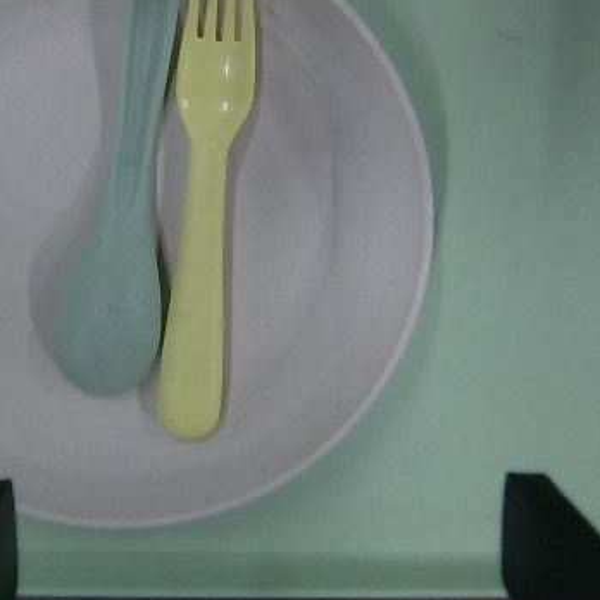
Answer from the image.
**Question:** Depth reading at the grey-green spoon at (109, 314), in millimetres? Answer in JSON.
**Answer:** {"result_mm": 278}

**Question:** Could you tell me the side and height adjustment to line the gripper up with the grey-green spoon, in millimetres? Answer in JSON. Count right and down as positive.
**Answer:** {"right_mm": -43, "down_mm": -9}

